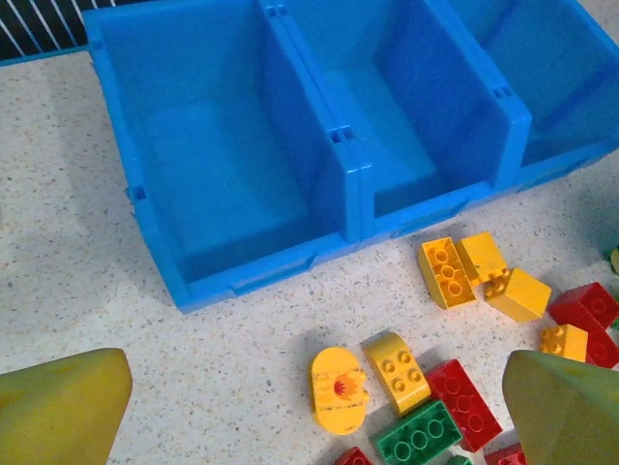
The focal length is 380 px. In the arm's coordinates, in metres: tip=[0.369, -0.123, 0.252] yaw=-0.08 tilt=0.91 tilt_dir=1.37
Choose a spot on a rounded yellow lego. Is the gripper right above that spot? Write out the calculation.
Rounded yellow lego: pixel (340, 399)
Spot straight below the gripper: (271, 392)
Gap right in the picture ≈ 0.052 m
Gap up in the picture ≈ -0.005 m
Picture right, in the arm's axes = (cos(yaw), sin(yaw)) = (cos(-0.08), sin(-0.08)) = (0.997, -0.080)
Picture up, in the arm's axes = (-sin(yaw), cos(yaw)) = (0.080, 0.997)
Move = gap right * picture right + gap up * picture up = 0.052 * (0.997, -0.080) + (-0.005) * (0.080, 0.997) = (0.051, -0.009) m
Target = tip + move = (0.369, -0.123) + (0.051, -0.009) = (0.420, -0.132) m
Distance to move = sqrt(0.051^2 + (-0.009)^2) = 0.052 m
Lined up (within 0.02 m)? 0.052 >= 0.02, so no
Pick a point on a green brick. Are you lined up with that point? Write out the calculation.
Green brick: pixel (427, 431)
Spot straight below the gripper: (271, 392)
Gap right in the picture ≈ 0.122 m
Gap up in the picture ≈ -0.027 m
Picture right, in the arm's axes = (cos(yaw), sin(yaw)) = (cos(-0.08), sin(-0.08)) = (0.997, -0.080)
Picture up, in the arm's axes = (-sin(yaw), cos(yaw)) = (0.080, 0.997)
Move = gap right * picture right + gap up * picture up = 0.122 * (0.997, -0.080) + (-0.027) * (0.080, 0.997) = (0.119, -0.037) m
Target = tip + move = (0.369, -0.123) + (0.119, -0.037) = (0.488, -0.160) m
Distance to move = sqrt(0.119^2 + (-0.037)^2) = 0.125 m
Lined up (within 0.02 m)? 0.125 >= 0.02, so no
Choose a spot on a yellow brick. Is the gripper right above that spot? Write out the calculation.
Yellow brick: pixel (404, 385)
Spot straight below the gripper: (271, 392)
Gap right in the picture ≈ 0.106 m
Gap up in the picture ≈ 0.005 m
Picture right, in the arm's axes = (cos(yaw), sin(yaw)) = (cos(-0.08), sin(-0.08)) = (0.997, -0.080)
Picture up, in the arm's axes = (-sin(yaw), cos(yaw)) = (0.080, 0.997)
Move = gap right * picture right + gap up * picture up = 0.106 * (0.997, -0.080) + 0.005 * (0.080, 0.997) = (0.106, -0.003) m
Target = tip + move = (0.369, -0.123) + (0.106, -0.003) = (0.475, -0.126) m
Distance to move = sqrt(0.106^2 + (-0.003)^2) = 0.106 m
Lined up (within 0.02 m)? 0.106 >= 0.02, so no
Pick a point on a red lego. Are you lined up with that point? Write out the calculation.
Red lego: pixel (450, 383)
Spot straight below the gripper: (271, 392)
Gap right in the picture ≈ 0.148 m
Gap up in the picture ≈ 0.008 m
Picture right, in the arm's axes = (cos(yaw), sin(yaw)) = (cos(-0.08), sin(-0.08)) = (0.997, -0.080)
Picture up, in the arm's axes = (-sin(yaw), cos(yaw)) = (0.080, 0.997)
Move = gap right * picture right + gap up * picture up = 0.148 * (0.997, -0.080) + 0.008 * (0.080, 0.997) = (0.148, -0.004) m
Target = tip + move = (0.369, -0.123) + (0.148, -0.004) = (0.517, -0.127) m
Distance to move = sqrt(0.148^2 + (-0.004)^2) = 0.148 m
Lined up (within 0.02 m)? 0.148 >= 0.02, so no
